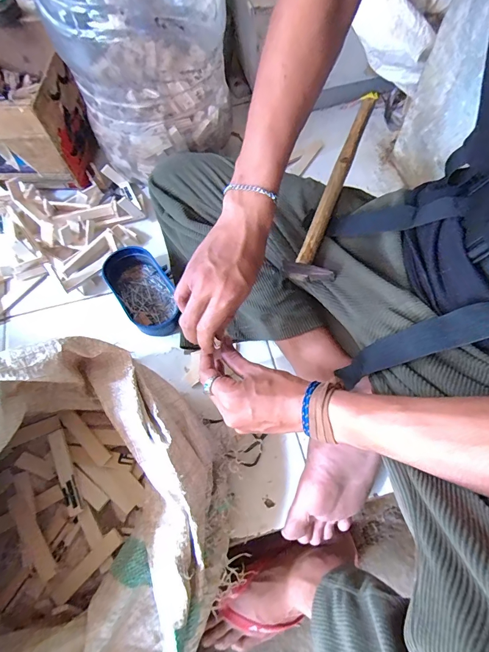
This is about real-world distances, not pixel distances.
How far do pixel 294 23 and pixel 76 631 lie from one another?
0.628m

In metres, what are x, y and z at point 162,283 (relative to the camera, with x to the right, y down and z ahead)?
(-0.136, -0.070, 0.571)

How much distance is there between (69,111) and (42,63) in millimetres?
96

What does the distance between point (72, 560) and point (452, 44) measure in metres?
0.835

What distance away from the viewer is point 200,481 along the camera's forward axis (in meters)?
0.378

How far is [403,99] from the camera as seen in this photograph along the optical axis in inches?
28.17

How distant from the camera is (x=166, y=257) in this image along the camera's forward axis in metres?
0.595

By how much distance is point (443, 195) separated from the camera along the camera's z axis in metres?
0.379

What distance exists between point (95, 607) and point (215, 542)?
0.443 ft

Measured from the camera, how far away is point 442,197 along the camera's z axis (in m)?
0.377

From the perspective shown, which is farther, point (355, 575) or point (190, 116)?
point (190, 116)

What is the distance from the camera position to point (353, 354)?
463mm

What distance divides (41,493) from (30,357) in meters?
0.214

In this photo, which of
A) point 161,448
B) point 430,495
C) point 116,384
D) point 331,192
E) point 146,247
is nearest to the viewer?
point 430,495

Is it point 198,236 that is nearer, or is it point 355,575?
point 355,575

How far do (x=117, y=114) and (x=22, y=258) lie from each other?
26.8 centimetres

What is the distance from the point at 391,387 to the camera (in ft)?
1.175

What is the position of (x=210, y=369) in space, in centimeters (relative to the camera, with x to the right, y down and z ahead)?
(-3.7, 4.7, 37.4)

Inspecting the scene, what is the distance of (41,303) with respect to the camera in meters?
0.561

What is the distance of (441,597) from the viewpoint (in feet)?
0.656

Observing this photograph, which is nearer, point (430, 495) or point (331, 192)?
point (430, 495)

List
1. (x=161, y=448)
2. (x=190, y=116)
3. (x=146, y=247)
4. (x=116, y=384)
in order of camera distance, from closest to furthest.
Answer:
(x=161, y=448)
(x=116, y=384)
(x=190, y=116)
(x=146, y=247)

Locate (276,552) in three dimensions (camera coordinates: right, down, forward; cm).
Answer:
(4.5, 31.6, 48.1)
